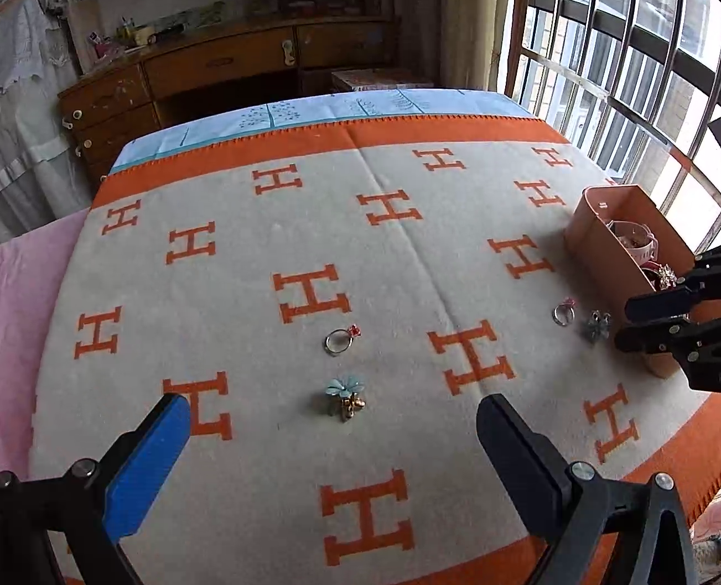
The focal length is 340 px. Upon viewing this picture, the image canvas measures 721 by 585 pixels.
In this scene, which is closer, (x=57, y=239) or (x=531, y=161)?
(x=531, y=161)

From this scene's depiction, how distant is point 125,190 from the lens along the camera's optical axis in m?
0.321

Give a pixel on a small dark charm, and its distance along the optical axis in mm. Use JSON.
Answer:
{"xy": [597, 324], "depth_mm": 211}

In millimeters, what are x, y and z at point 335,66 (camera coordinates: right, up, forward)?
(-67, 746, 942)

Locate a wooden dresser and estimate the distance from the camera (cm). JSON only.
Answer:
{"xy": [221, 58], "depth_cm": 81.5}

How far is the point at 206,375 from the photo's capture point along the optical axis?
19.3 cm

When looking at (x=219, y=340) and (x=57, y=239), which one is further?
(x=57, y=239)

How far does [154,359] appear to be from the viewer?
19.7 centimetres

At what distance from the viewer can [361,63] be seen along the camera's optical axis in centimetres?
95.4

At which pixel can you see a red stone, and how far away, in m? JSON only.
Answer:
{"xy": [340, 341], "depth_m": 0.211}

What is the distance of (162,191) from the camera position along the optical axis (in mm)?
315

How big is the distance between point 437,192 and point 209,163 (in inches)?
9.93

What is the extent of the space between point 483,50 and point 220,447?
849 mm

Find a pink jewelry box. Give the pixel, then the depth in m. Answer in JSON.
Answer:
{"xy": [597, 235], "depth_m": 0.231}

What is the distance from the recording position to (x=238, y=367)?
198 mm

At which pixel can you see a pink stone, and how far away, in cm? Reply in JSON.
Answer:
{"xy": [561, 313], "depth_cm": 22.6}

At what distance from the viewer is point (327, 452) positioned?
16.9cm

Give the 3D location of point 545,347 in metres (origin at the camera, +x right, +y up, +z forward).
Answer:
(0.129, -0.037, 0.209)

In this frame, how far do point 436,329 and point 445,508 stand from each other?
0.367ft

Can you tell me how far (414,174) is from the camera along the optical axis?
32.4 centimetres

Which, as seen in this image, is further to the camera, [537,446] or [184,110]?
[184,110]

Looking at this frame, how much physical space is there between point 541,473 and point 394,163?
324 mm

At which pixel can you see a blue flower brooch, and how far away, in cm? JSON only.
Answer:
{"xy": [344, 396], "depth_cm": 17.3}
